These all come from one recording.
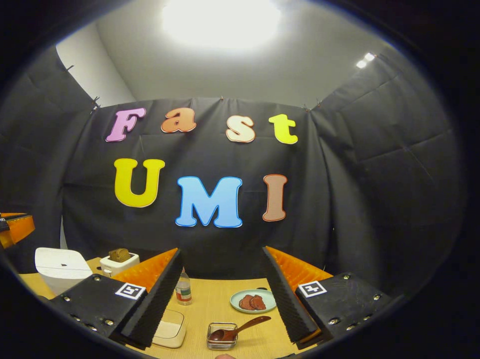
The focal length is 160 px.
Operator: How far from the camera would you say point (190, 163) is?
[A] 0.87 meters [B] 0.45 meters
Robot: [A] 0.87 meters
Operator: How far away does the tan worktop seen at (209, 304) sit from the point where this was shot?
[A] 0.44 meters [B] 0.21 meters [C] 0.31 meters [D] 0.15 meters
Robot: [A] 0.44 meters
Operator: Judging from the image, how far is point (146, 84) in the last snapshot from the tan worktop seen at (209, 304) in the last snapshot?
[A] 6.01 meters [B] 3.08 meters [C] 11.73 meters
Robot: [B] 3.08 meters
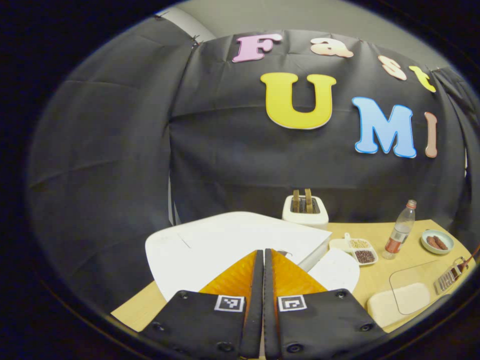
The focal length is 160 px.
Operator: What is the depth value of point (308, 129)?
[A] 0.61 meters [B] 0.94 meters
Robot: [A] 0.61 meters
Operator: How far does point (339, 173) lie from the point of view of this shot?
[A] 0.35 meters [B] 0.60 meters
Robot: [B] 0.60 meters
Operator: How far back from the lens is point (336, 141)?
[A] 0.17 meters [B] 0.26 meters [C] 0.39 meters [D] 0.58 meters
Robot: [D] 0.58 meters
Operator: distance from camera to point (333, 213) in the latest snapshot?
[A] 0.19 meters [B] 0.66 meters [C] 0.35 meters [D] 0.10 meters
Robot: [B] 0.66 meters
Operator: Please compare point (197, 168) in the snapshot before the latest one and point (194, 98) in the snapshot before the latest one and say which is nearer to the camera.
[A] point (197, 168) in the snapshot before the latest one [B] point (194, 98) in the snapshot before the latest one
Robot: [A] point (197, 168) in the snapshot before the latest one
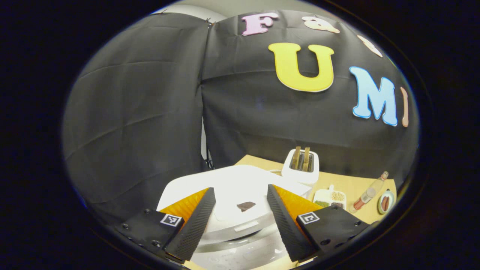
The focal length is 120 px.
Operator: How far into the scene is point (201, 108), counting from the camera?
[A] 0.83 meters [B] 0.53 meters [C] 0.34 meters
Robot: [A] 0.83 meters
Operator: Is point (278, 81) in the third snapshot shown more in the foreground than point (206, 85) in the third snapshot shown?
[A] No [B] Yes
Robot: [B] Yes
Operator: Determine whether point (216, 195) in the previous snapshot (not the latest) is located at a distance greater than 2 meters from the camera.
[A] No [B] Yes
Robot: [A] No
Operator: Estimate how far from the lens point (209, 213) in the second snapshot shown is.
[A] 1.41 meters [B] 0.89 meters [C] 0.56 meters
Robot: [B] 0.89 meters
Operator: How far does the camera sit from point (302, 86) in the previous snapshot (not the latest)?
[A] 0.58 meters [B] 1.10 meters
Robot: [A] 0.58 meters
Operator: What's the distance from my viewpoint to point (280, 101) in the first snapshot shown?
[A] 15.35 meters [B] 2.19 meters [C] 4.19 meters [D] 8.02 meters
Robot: [B] 2.19 meters
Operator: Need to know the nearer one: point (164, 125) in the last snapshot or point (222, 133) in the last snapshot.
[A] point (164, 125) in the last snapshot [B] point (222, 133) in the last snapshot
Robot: [A] point (164, 125) in the last snapshot
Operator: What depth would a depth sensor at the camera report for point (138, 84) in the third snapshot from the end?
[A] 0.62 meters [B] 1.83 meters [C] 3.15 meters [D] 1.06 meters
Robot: [B] 1.83 meters
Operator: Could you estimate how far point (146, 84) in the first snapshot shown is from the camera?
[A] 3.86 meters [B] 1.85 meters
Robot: [B] 1.85 meters
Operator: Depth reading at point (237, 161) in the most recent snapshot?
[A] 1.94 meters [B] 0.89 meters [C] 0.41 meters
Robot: [B] 0.89 meters
